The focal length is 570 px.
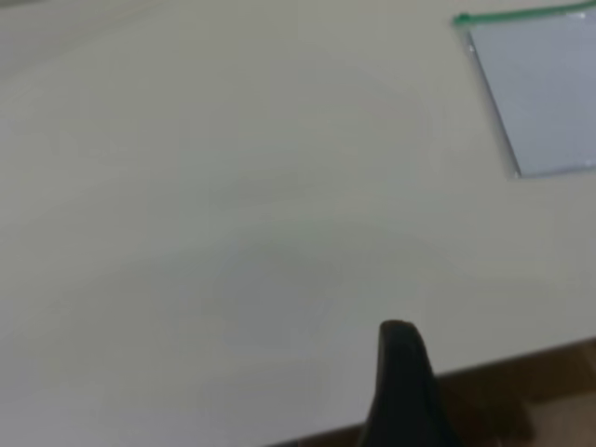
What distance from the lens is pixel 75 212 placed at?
0.585m

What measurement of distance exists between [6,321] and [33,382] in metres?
0.067

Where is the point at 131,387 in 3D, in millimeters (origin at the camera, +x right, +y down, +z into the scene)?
(-152, 139, 506)

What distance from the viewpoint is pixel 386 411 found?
0.091m

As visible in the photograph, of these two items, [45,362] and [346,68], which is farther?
[346,68]

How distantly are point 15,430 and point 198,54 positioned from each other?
0.438 m

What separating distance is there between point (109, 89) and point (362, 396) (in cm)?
63.4

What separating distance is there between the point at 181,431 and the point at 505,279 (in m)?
0.324

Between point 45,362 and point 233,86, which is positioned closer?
point 45,362

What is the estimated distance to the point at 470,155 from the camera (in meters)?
0.603

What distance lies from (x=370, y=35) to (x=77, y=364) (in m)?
0.479

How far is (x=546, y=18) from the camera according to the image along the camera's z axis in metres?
0.682

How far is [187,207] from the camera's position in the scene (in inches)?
23.01

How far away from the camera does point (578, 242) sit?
55.6cm

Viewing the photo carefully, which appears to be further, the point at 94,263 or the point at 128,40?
the point at 128,40

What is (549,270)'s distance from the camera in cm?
54.5

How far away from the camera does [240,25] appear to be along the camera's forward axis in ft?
2.271

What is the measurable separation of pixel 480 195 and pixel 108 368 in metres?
0.394

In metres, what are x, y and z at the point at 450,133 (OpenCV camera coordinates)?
(0.157, -0.104, 0.615)

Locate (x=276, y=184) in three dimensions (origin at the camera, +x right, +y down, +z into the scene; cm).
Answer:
(-2.9, -4.8, 59.4)

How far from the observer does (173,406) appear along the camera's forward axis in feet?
1.634
